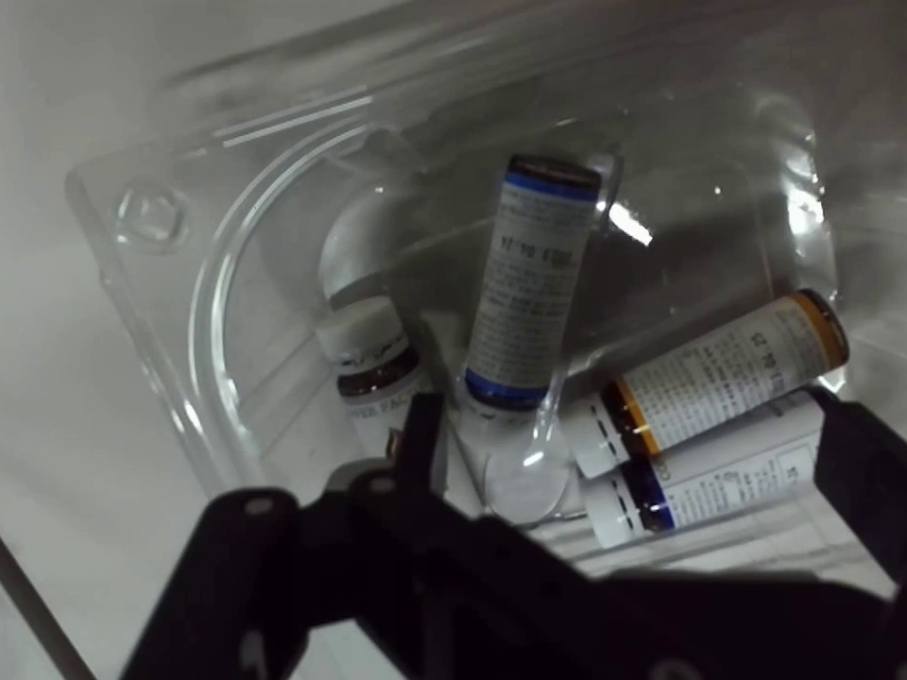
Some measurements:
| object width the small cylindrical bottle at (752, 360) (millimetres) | 23 |
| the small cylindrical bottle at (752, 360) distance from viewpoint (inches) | 7 |
